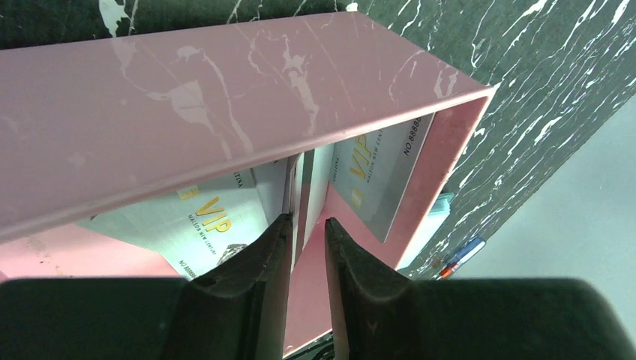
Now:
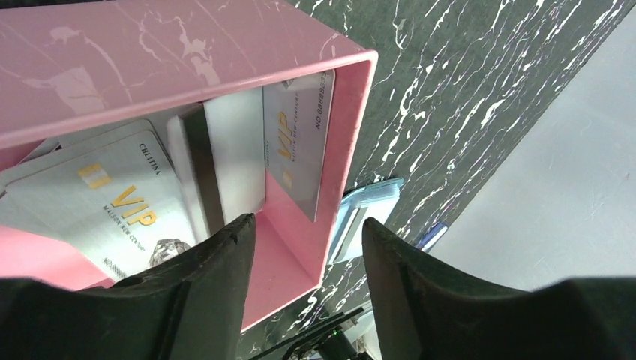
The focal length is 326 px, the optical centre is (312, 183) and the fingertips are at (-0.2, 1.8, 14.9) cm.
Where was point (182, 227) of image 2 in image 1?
[251, 234]
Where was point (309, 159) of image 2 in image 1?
[388, 182]
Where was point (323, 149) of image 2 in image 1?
[409, 175]
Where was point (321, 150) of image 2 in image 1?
[406, 175]
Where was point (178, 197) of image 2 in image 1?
[253, 207]
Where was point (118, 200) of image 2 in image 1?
[202, 210]
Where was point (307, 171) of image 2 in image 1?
[384, 193]
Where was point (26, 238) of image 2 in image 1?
[118, 244]
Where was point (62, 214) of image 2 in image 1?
[153, 221]
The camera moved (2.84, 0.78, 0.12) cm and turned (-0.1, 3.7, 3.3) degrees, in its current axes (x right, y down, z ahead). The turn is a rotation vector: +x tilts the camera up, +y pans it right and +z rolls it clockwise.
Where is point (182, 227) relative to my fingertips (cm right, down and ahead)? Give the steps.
In image 1: (251, 234)
Lens distortion: small
Without the rotation = (251, 234) rotated by (0.1, -3.7, -3.3) degrees = (232, 238)
Parallax in x = 232 - 182 = 50 px
Pixels from centre = 232 - 312 = -80 px
Depth = (focal length × move right - pixels from centre × move ahead) / parallax = (326 × 2.84 - (-80) × 0.12) / 50 = (925.84 - (-9.6)) / 50 = 935.44 / 50 = 18.7 cm
Right of the camera = (x - centre x) × depth / focal length = (182 - 312) × 18.7 / 326 = -7.5 cm
Down from the camera = (y - centre y) × depth / focal length = (227 - 183) × 18.7 / 326 = 2.5 cm
From the fingertips = (right, down, depth) - fingertips = (-7.5, 2.5, 18.7) - (-0.2, 1.8, 14.9) = (-7.3, 0.7, 3.8) cm
Between the fingers? no
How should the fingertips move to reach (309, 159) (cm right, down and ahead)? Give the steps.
In image 1: (388, 182)
Lens distortion: small
Without the rotation = (388, 182) rotated by (0.1, -3.7, -3.3) degrees = (366, 178)
Parallax in x = 366 - 309 = 57 px
Pixels from centre = 366 - 312 = 54 px
Depth = (focal length × move right - pixels from centre × move ahead) / parallax = (326 × 2.84 - 54 × 0.12) / 57 = (925.84 - 6.48) / 57 = 919.36 / 57 = 16.1 cm
Right of the camera = (x - centre x) × depth / focal length = (309 - 312) × 16.1 / 326 = -0.1 cm
Down from the camera = (y - centre y) × depth / focal length = (159 - 183) × 16.1 / 326 = -1.2 cm
From the fingertips = (right, down, depth) - fingertips = (-0.1, -1.2, 16.1) - (-0.2, 1.8, 14.9) = (0.1, -3.0, 1.2) cm
Between the fingers? no
